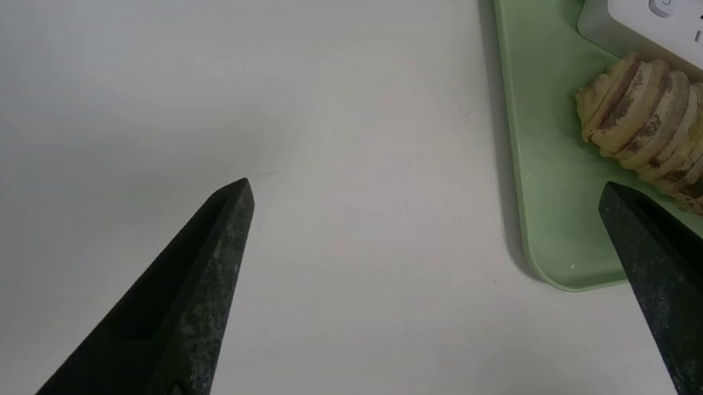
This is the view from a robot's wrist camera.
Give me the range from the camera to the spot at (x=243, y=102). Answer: 26.8 cm.
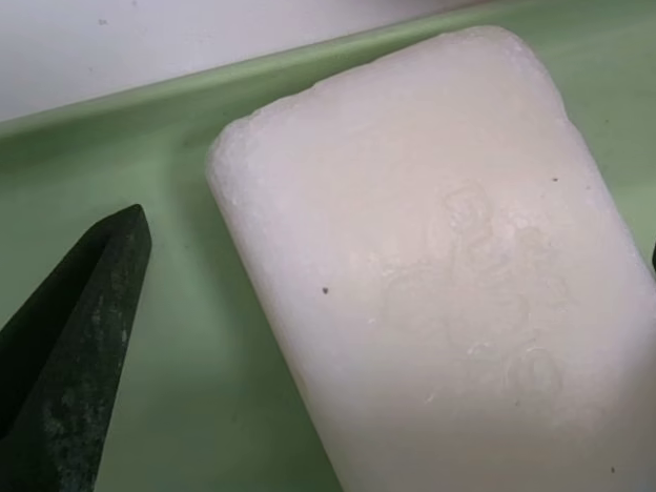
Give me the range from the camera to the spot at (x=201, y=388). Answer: 12.5 cm.
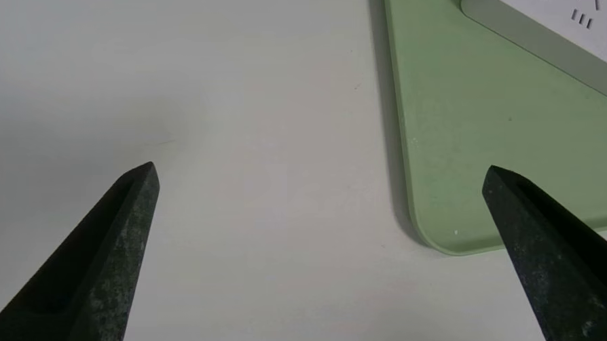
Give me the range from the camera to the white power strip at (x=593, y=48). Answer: 29.5 cm.
